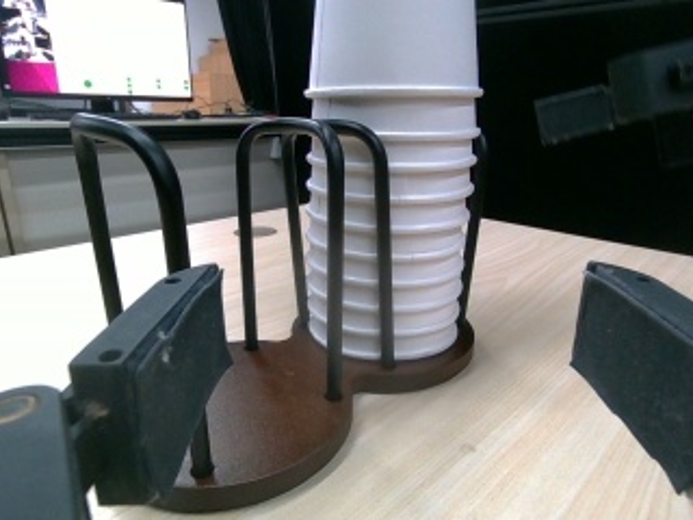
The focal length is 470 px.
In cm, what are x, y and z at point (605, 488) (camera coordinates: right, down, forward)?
(9.8, 8.7, 17.5)

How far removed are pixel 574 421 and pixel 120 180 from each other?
149.9cm

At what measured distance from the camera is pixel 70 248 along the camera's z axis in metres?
0.466

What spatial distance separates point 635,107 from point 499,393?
0.142m

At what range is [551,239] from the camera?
1.594 ft

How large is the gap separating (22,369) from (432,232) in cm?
22.7

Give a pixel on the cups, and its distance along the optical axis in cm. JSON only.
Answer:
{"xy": [423, 219], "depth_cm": 21.9}

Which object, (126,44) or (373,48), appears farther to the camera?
(126,44)

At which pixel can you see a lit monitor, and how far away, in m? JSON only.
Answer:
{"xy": [92, 42], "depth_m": 1.581}

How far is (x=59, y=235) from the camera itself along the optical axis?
4.537 feet

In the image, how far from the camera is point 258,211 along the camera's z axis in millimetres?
1708

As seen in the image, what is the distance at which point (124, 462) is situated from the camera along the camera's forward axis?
2.49 inches

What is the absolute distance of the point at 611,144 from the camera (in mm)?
634

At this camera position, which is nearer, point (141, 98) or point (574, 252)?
point (574, 252)

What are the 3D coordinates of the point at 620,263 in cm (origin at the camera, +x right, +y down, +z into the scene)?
(25.0, 0.3, 42.1)

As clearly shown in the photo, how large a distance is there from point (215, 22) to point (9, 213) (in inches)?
49.29

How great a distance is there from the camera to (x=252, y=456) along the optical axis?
176mm

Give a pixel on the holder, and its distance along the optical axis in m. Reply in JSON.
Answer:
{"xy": [265, 408], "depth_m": 0.203}

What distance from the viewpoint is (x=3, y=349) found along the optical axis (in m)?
0.272

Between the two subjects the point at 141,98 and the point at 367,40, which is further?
the point at 141,98
